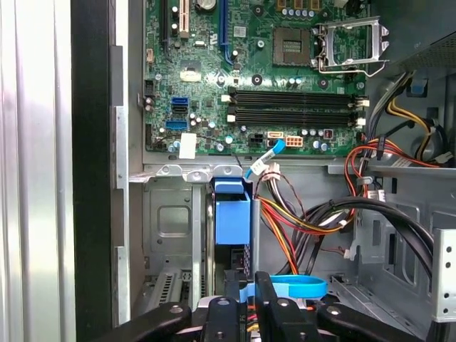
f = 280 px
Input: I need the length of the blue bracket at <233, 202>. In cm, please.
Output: roughly 4.0 cm
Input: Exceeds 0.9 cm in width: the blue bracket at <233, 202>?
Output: yes
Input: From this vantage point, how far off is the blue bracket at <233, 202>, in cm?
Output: roughly 16.7 cm
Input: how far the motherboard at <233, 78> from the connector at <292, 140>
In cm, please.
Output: roughly 9.2 cm
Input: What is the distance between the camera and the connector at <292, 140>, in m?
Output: roughly 0.303 m
